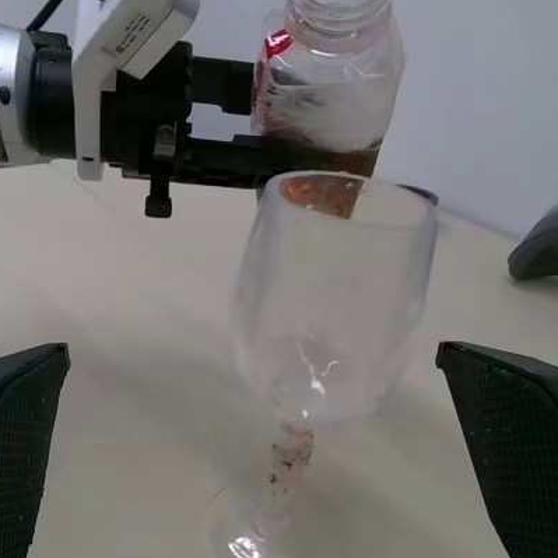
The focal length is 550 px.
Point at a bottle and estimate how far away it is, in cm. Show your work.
Location: (327, 72)
Opposite edges: (263, 46), (399, 80)
Size in the image = √((399 - 263)² + (80 - 46)²) = 140 px
Real size ≈ 5.4 cm
Distance = focal length · real size / size in the image = 550 · 5.4 / 140 = 21.2 cm
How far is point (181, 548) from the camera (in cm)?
25.9
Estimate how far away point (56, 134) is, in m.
0.24
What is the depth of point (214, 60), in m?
0.24
